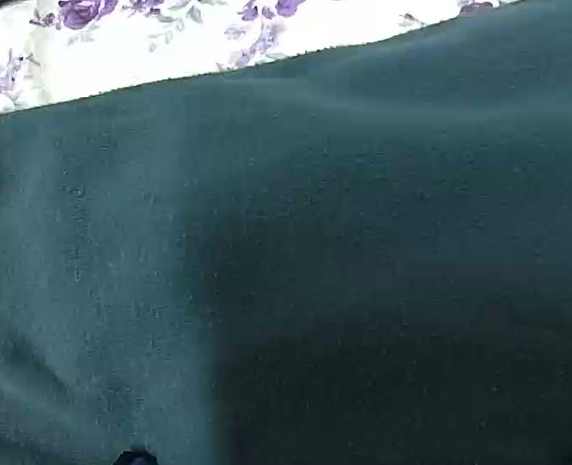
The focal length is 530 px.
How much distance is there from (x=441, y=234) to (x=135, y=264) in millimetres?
58

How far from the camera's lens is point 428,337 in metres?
0.090

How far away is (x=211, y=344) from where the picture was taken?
93 mm

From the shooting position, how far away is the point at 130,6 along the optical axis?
14.2cm

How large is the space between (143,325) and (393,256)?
0.157ft

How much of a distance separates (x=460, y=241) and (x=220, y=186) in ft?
0.149

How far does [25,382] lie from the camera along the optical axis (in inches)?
3.80

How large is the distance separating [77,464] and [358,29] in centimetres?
12.1

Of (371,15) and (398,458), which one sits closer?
(398,458)

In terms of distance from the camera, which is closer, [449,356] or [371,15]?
[449,356]

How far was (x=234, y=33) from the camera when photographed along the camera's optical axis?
134 mm

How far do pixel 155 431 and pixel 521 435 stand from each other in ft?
0.228

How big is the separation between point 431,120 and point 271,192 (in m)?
0.035

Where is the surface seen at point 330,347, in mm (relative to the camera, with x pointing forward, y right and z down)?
(91, 8, 20)

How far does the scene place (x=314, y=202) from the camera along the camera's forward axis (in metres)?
0.096

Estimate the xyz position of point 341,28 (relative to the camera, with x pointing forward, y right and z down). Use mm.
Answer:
(131, 13, -54)

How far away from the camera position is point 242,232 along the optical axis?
96 millimetres

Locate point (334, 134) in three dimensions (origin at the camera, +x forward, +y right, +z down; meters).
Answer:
(0.100, 0.009, -0.019)

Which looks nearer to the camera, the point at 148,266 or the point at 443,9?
the point at 148,266

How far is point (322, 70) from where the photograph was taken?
0.368ft

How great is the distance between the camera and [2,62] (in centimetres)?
13.1
